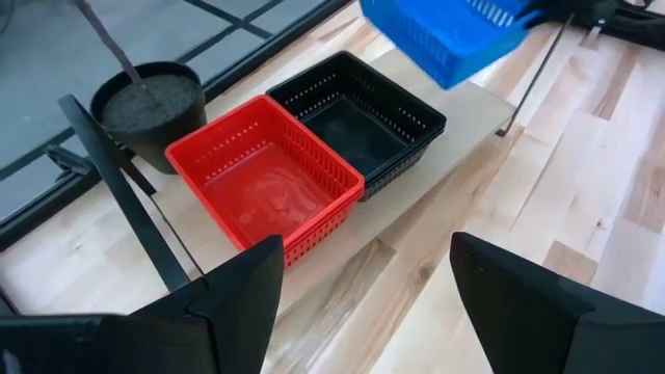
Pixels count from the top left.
The picture puts the surface at 194,20 at a depth of 2144 mm.
The picture puts the red basket @ 264,182 at a depth of 353 mm.
The picture puts the surface at 211,64 at a depth of 1878 mm.
The picture puts the surface at 138,271 at a depth of 368 mm.
The picture puts the surface at 248,63 at a depth of 547 mm.
The picture puts the surface at 64,51 at a depth of 2034 mm.
